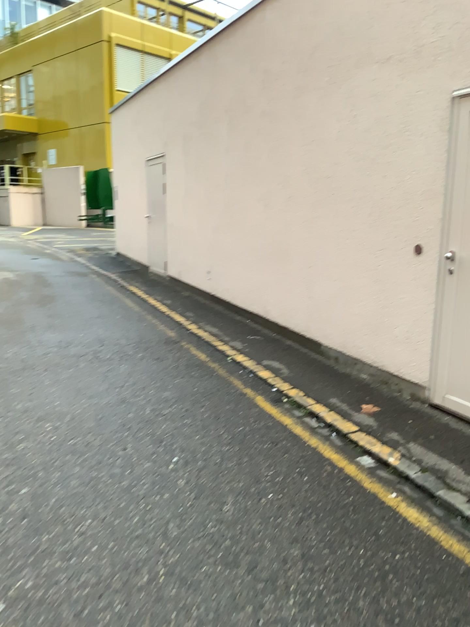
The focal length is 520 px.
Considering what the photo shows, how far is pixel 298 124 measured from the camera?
4898mm

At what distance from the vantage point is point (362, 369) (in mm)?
4371

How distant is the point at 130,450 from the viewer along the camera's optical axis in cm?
303

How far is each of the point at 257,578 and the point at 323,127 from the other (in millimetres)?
3720

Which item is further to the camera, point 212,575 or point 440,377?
point 440,377

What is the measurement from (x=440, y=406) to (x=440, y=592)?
173cm

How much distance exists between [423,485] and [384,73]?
9.47 ft

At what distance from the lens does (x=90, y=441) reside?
311cm

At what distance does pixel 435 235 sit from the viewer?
3.50 m

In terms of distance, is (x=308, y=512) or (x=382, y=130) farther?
(x=382, y=130)

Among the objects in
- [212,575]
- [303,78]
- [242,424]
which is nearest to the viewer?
[212,575]

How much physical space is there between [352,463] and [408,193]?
75.5 inches

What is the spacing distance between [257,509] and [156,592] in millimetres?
707

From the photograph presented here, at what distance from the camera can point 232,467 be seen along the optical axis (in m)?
2.91

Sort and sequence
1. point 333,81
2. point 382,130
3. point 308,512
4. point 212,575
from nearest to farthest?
point 212,575 → point 308,512 → point 382,130 → point 333,81

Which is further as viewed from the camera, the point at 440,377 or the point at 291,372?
the point at 291,372

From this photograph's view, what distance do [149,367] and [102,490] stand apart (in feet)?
6.34

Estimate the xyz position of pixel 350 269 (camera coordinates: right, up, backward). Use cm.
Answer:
(98, 31, -437)

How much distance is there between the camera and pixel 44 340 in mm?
4969

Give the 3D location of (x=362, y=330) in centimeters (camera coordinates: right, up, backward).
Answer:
(106, -20, -428)

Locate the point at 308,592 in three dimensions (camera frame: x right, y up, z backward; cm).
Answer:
(29, -110, -200)

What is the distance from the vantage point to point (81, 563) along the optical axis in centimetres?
207

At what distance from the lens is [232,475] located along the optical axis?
9.27 ft
